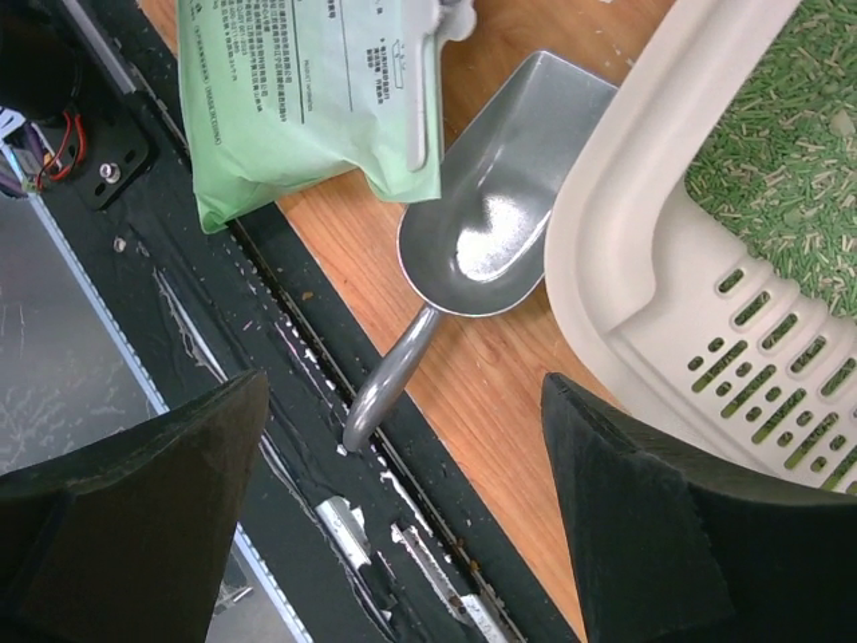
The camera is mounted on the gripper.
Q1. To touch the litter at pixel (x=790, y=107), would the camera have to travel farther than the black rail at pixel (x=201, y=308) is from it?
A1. No

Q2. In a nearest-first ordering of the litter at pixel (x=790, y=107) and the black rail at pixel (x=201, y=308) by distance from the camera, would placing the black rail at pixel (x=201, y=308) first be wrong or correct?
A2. Wrong

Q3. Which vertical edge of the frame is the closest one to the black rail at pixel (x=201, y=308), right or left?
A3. Left

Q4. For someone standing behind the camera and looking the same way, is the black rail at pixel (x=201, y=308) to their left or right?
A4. Left

